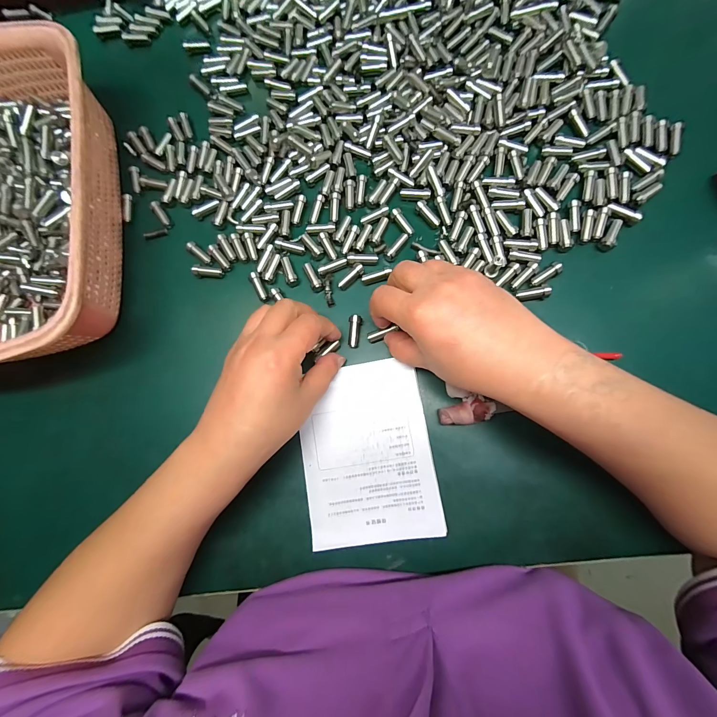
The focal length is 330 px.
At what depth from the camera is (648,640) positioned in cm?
19.0

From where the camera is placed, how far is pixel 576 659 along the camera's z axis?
178mm

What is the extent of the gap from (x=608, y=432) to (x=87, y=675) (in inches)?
12.79

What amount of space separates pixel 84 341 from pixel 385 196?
0.971 feet

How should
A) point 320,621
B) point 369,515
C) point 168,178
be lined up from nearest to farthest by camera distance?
1. point 320,621
2. point 369,515
3. point 168,178

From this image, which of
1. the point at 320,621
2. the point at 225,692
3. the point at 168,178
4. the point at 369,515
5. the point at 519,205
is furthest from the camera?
the point at 168,178

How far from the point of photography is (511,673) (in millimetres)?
183

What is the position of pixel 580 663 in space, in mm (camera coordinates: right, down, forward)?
(118, 163, 176)

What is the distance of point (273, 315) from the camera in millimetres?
236

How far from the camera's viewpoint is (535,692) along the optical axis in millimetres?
174

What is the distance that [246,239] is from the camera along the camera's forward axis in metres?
0.30

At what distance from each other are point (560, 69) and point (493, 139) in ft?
0.30

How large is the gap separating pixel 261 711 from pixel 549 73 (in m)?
0.52

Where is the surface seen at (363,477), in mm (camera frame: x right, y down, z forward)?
(4, 95, 265)

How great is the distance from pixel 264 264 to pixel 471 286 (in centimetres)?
18.5

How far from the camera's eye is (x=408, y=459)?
10.37 inches

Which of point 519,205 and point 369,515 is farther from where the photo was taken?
point 519,205

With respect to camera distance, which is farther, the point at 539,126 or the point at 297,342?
the point at 539,126

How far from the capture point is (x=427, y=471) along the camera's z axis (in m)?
0.26

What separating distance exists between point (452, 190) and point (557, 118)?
0.12m

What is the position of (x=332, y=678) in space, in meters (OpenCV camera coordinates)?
(-0.015, 0.180, 0.186)

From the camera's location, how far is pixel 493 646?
194 millimetres

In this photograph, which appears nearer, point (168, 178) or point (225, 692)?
point (225, 692)
